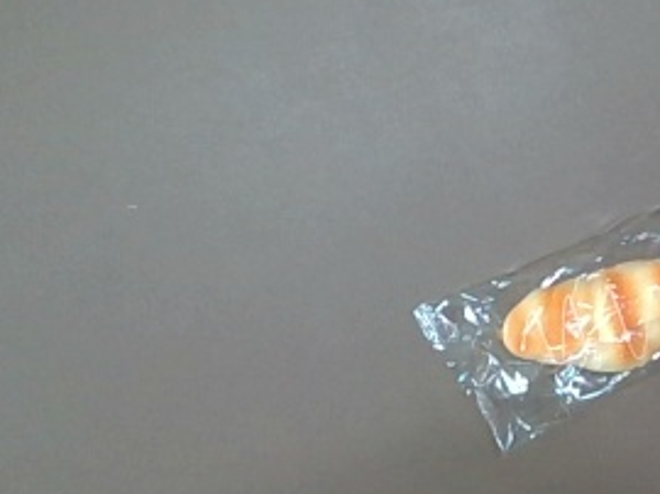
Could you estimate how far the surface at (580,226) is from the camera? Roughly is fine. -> 57 cm
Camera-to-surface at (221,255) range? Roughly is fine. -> 60 cm
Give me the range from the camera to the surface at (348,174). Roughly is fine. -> 59 cm
